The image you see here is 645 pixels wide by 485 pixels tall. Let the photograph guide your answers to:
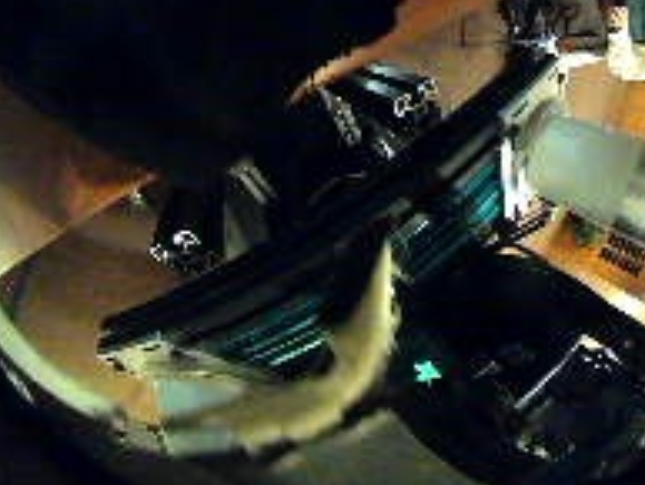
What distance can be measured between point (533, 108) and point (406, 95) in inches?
5.47

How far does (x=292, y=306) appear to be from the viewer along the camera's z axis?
22.8 cm

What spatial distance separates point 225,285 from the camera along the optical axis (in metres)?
0.218

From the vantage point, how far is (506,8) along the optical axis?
2.028 ft

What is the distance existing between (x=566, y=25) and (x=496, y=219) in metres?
0.728

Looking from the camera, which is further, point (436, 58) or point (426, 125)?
point (436, 58)

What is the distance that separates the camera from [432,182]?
190mm

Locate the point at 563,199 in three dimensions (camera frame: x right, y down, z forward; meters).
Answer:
(0.231, -0.009, 0.192)

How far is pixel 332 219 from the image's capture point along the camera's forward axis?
0.208m

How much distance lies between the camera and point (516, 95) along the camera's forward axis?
16.1cm

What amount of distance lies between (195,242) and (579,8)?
0.926 metres

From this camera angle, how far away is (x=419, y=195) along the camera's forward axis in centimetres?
19.4

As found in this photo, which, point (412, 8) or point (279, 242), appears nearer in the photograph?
point (412, 8)

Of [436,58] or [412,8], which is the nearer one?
[412,8]

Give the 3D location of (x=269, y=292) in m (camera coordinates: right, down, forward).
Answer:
(-0.039, 0.039, 0.208)

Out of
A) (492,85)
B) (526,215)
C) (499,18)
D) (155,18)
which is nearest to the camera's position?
(155,18)

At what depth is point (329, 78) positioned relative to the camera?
0.207 ft

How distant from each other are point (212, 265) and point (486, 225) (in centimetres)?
28.6

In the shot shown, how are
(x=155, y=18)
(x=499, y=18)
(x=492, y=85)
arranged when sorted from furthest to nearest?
(x=499, y=18), (x=492, y=85), (x=155, y=18)

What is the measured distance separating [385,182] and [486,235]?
0.595 feet

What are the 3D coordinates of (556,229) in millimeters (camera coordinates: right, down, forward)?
(3515, 297, 3203)

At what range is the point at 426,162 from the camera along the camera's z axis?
18.7 cm

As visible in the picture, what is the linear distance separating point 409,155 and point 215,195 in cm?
19.6
